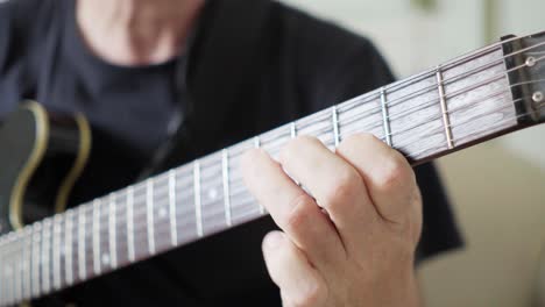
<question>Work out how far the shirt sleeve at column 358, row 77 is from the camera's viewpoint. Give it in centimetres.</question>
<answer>77.8</answer>
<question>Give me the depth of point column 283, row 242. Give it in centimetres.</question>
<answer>57.3</answer>
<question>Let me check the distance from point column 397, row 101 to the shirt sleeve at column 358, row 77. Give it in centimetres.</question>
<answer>24.8</answer>
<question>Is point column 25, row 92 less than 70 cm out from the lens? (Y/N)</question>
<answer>N</answer>
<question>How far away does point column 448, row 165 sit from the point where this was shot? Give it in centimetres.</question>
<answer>104.6</answer>
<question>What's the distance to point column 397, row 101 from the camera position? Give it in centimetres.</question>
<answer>53.2</answer>
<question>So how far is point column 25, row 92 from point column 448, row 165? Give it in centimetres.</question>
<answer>46.5</answer>
